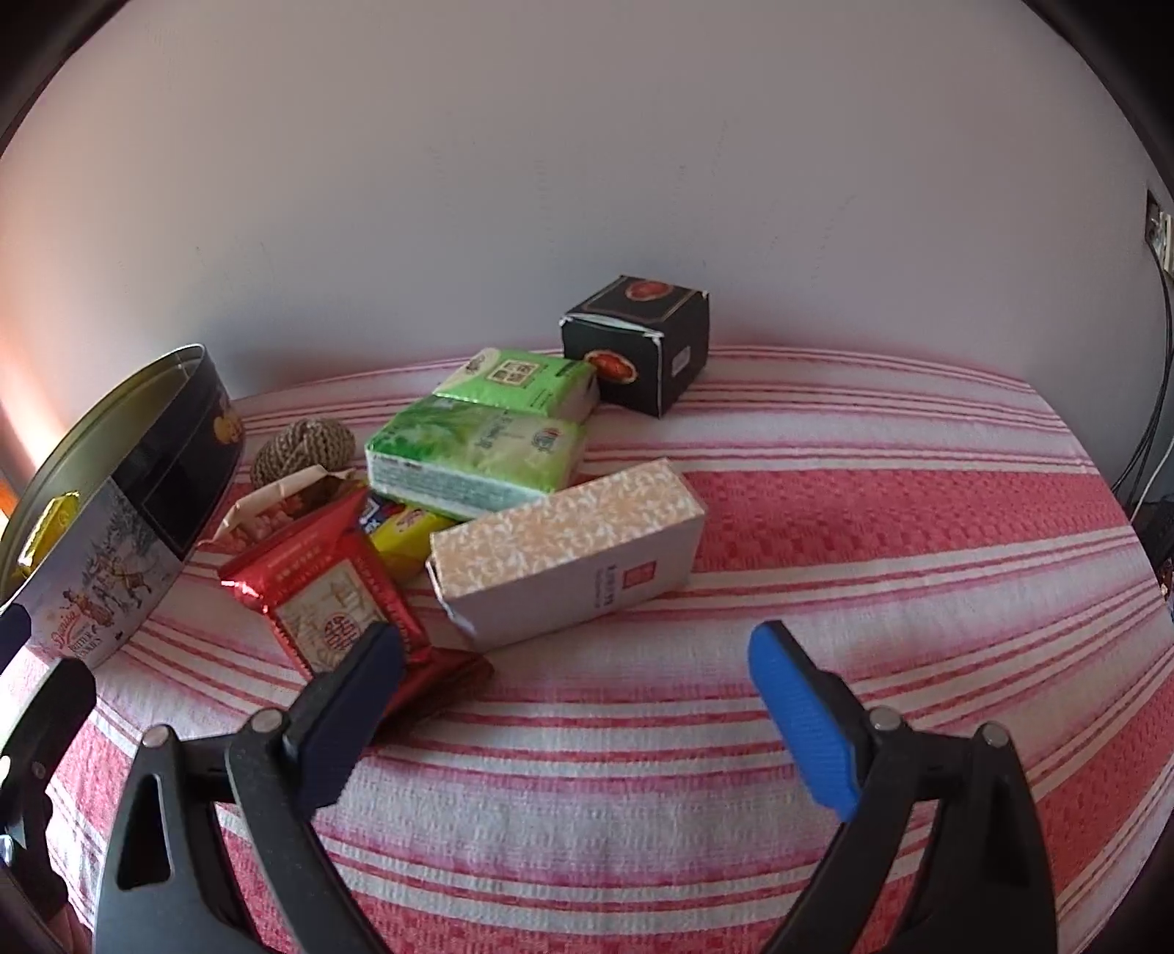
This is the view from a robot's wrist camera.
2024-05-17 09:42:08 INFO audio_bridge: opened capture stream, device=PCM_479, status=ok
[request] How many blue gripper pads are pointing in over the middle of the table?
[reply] There are two blue gripper pads.
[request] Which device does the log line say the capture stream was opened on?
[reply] PCM_479
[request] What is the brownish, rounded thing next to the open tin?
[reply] It looks like a ball of twine or yarn.
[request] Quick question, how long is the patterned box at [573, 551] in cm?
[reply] 8 cm.
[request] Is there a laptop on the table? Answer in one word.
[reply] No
